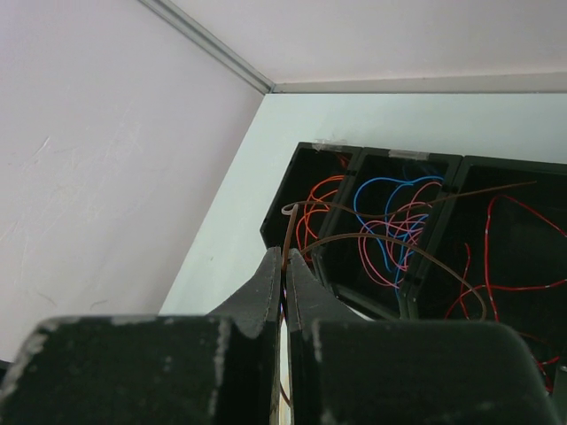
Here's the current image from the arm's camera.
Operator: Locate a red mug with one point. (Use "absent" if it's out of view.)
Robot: absent
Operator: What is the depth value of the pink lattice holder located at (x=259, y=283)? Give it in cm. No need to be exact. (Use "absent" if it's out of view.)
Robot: absent
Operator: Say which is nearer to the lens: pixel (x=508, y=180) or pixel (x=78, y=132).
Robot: Pixel (x=508, y=180) is closer to the camera.
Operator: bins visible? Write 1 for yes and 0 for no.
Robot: 1
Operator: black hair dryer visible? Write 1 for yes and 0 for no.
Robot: 0
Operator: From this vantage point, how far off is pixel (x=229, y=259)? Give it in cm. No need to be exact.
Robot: 66 cm or so.
